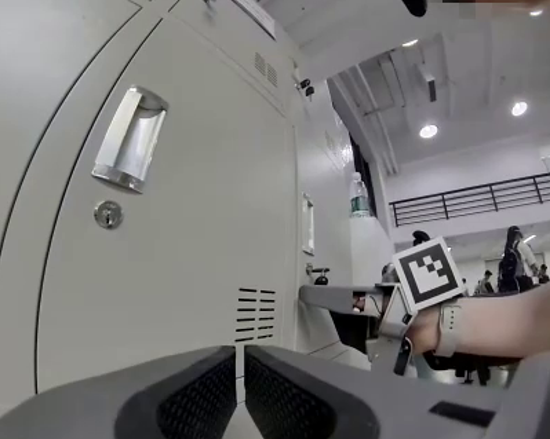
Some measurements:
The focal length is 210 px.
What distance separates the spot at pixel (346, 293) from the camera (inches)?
9.7
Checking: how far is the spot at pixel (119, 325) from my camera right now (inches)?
4.4
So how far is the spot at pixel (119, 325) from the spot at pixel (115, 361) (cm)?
2.8
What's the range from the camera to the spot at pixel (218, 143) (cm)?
23.4
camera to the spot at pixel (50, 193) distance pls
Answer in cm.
9.2
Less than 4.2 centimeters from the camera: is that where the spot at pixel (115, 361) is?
No
